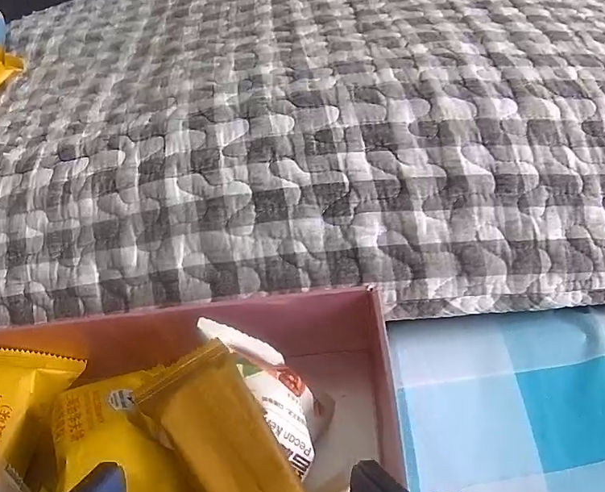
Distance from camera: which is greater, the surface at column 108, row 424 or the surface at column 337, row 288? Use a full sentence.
Checking the surface at column 108, row 424 against the surface at column 337, row 288, the farther from the camera turns out to be the surface at column 337, row 288.
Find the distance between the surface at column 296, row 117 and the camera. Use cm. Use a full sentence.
The z-distance from the camera to the surface at column 296, row 117 is 32.6 centimeters.
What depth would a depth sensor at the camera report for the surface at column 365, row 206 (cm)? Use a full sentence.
The camera sees the surface at column 365, row 206 at a depth of 29.7 centimeters.
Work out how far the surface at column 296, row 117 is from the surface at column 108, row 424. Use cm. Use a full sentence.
The vector from the surface at column 296, row 117 to the surface at column 108, row 424 has a length of 19.3 centimeters.
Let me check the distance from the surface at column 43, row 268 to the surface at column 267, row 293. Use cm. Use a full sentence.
The distance from the surface at column 43, row 268 to the surface at column 267, row 293 is 13.2 centimeters.
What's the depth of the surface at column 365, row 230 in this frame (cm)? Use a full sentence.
By my estimate, the surface at column 365, row 230 is 29.5 centimeters from the camera.
